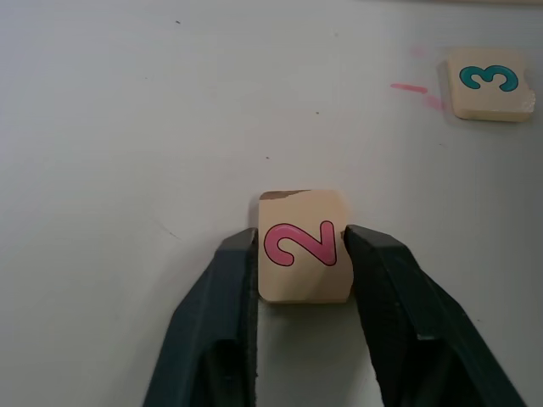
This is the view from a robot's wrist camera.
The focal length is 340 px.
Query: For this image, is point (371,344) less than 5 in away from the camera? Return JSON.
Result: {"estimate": true}
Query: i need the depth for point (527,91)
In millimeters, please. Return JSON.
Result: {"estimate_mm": 130}
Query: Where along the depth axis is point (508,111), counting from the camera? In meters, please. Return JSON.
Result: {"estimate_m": 0.125}
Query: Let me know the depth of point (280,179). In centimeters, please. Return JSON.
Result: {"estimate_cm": 11.9}
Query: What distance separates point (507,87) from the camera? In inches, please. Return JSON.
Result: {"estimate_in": 5.1}
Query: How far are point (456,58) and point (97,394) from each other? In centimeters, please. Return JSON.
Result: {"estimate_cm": 17.7}
